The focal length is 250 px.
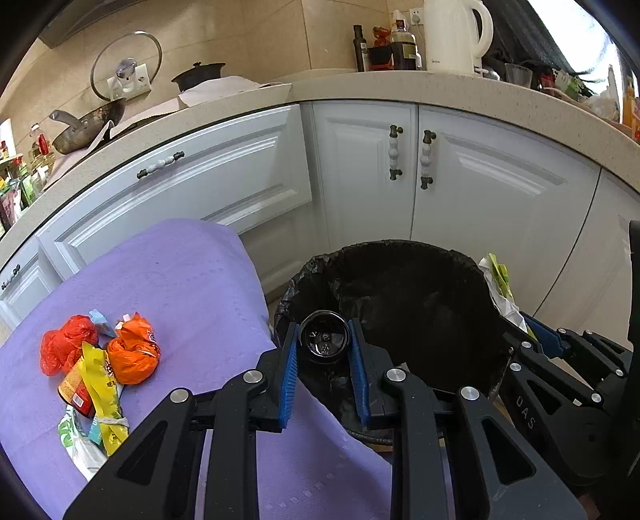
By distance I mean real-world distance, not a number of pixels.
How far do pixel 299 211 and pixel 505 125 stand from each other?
2.183 ft

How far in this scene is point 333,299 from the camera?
0.348m

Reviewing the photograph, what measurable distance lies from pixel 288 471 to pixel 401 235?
0.559 metres

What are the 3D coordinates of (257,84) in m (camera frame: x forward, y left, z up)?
(0.613, 0.217, 0.603)

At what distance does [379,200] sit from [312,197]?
30.2 cm

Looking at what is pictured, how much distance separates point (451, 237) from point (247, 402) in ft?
1.638

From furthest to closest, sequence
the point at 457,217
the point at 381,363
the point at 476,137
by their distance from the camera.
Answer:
1. the point at 457,217
2. the point at 476,137
3. the point at 381,363

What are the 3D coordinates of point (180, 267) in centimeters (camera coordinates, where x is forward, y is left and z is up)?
(23.3, 15.5, 0.2)

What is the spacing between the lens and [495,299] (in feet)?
0.519

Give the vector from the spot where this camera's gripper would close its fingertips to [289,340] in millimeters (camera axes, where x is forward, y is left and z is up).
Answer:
(-28, 14, 4)

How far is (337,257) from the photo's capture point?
0.337 meters

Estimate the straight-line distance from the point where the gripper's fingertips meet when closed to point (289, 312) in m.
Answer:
0.166

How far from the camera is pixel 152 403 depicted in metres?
0.121

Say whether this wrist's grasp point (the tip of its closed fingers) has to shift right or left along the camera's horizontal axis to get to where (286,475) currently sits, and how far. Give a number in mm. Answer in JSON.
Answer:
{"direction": "left", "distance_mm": 18}

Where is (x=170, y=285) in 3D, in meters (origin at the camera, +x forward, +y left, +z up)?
(0.212, 0.154, -0.016)

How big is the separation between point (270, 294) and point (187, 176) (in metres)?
0.562

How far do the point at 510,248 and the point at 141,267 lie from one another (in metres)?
0.577

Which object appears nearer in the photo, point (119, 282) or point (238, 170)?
point (119, 282)

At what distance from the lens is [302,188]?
724 millimetres

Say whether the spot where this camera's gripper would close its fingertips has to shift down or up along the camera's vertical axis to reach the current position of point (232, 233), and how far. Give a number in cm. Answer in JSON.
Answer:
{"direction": "up", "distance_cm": 9.6}

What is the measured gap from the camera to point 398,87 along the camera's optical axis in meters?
0.337

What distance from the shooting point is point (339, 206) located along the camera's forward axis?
71.9cm

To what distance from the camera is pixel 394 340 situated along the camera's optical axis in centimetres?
37.8

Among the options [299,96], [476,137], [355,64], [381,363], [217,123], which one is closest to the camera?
[381,363]

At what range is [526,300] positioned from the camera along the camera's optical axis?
1.159ft

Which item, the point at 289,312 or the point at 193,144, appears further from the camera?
the point at 193,144

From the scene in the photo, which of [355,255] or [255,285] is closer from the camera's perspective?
[255,285]
